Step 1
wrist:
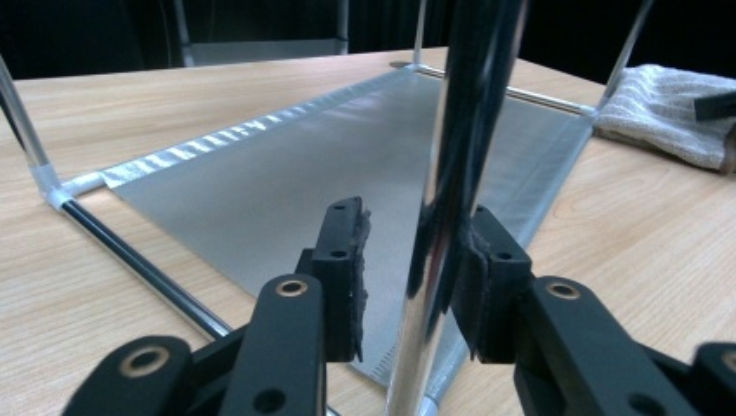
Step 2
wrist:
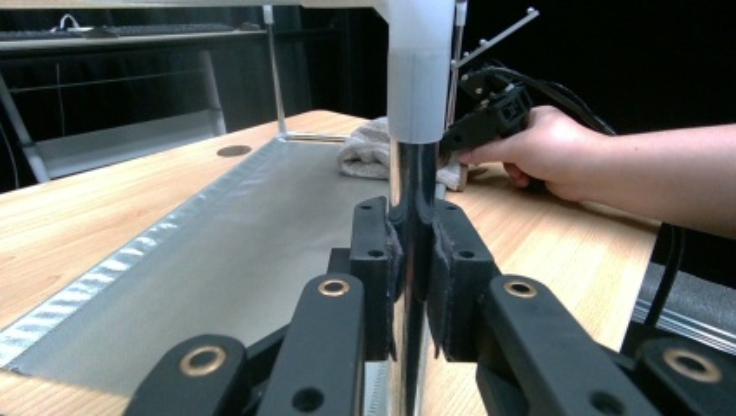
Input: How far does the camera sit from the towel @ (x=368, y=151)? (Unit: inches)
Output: about 18.5 in
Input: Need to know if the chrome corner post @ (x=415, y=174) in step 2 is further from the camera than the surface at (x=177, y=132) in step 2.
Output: no
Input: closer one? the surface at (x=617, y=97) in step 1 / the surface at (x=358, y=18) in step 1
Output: the surface at (x=617, y=97) in step 1
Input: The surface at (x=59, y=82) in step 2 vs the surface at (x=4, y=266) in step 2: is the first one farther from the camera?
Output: yes
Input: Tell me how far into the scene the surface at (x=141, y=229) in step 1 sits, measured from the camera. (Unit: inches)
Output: about 9.1 in
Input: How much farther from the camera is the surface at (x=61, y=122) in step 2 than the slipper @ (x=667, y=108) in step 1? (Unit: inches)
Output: 45.5 in
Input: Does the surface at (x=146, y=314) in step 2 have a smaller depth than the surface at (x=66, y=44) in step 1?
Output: yes
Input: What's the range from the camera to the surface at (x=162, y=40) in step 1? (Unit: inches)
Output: about 60.6 in
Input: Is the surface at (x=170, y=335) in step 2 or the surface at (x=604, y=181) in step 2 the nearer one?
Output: the surface at (x=170, y=335) in step 2
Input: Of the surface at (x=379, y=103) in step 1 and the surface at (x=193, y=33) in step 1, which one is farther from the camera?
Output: the surface at (x=193, y=33) in step 1
